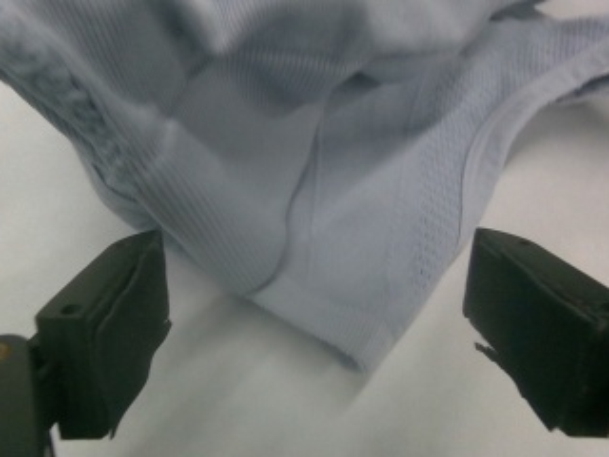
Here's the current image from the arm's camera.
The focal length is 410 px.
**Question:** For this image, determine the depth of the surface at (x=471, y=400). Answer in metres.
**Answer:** The camera is 0.149m from the surface at (x=471, y=400).

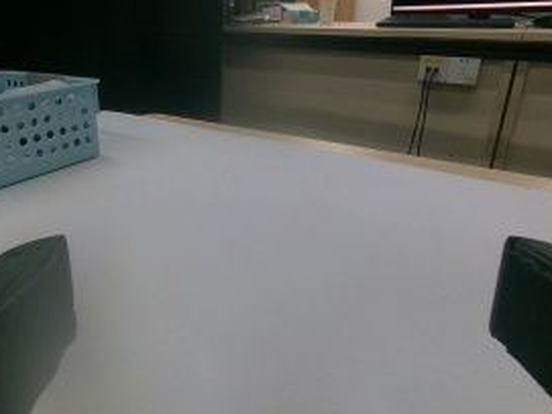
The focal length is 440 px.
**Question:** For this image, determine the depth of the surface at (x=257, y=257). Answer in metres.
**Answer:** The camera is 0.299m from the surface at (x=257, y=257).

